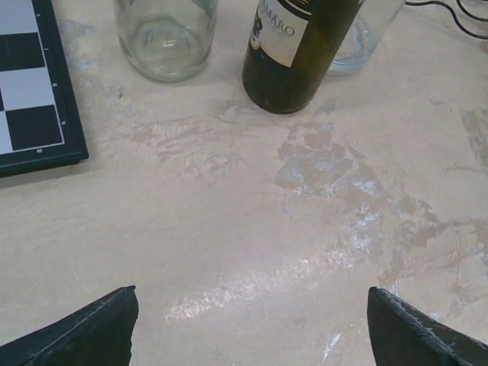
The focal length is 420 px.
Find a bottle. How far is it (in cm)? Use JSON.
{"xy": [303, 19], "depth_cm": 29.2}
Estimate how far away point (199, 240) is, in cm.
34.2
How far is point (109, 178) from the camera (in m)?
0.341
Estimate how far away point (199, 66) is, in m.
0.384
